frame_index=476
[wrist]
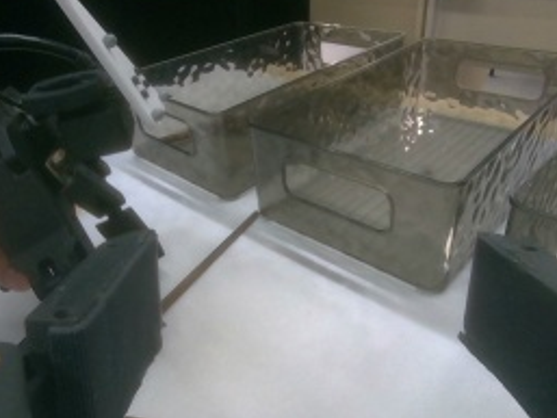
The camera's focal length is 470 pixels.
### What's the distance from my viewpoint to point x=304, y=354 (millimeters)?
approximately 250 millimetres

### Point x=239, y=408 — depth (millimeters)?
approximately 225 millimetres

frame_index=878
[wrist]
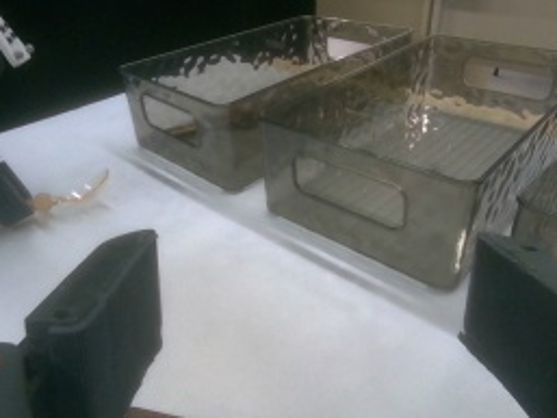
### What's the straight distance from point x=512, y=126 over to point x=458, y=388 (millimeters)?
approximately 319 millimetres

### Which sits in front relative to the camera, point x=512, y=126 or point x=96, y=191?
point x=96, y=191

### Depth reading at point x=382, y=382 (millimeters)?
approximately 231 millimetres

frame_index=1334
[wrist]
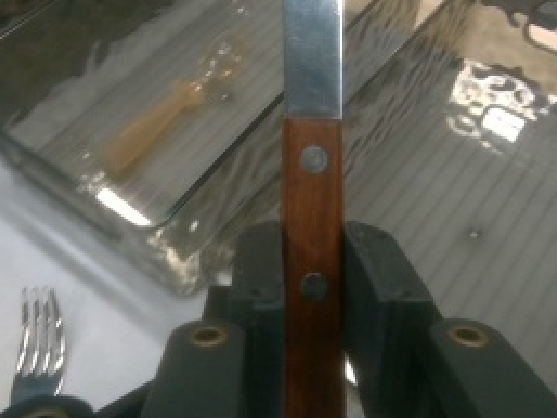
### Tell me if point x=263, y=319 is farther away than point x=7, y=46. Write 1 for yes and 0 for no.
0

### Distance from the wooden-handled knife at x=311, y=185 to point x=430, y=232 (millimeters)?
approximately 194 millimetres

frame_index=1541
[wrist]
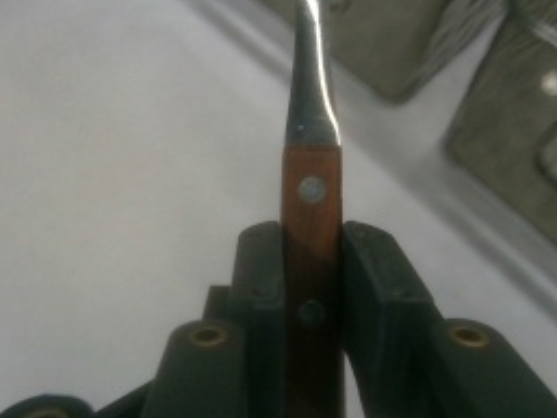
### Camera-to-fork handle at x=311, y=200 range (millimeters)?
approximately 88 millimetres

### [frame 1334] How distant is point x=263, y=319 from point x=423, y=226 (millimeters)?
approximately 215 millimetres

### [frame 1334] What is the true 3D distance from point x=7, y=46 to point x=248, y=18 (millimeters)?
approximately 178 millimetres

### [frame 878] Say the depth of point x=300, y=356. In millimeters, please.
approximately 246 millimetres

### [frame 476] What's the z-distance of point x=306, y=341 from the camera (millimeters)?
approximately 257 millimetres

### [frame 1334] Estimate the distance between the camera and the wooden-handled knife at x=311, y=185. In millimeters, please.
approximately 88 millimetres

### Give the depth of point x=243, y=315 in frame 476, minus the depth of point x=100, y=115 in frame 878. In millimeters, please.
-262 millimetres

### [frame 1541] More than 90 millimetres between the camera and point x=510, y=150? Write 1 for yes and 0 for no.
1

